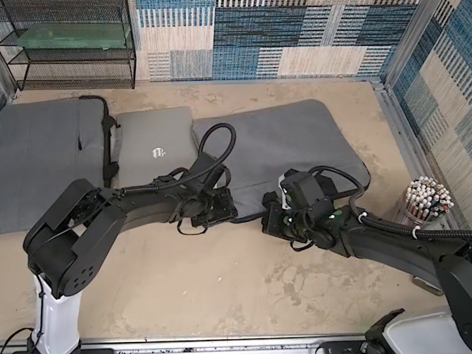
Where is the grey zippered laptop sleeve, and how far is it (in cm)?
(78, 136), 107.5 cm
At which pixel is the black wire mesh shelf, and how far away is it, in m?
(73, 37), 0.955 m
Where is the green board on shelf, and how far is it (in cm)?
(73, 37), 95.5 cm
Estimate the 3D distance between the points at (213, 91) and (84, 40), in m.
0.434
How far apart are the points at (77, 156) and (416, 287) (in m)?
0.844
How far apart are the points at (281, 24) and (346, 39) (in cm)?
21.0
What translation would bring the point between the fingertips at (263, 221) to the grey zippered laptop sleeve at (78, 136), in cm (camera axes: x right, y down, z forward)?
-47.2, -19.3, 15.6
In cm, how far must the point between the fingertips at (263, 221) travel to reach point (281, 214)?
10.4
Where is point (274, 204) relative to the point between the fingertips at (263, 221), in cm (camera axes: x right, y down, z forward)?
0.5, -5.9, -9.2
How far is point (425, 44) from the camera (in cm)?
109.4
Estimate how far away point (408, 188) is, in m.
0.788
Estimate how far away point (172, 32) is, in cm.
113.6
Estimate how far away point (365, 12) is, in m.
1.094
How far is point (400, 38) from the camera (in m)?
1.158
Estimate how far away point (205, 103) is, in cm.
119.3
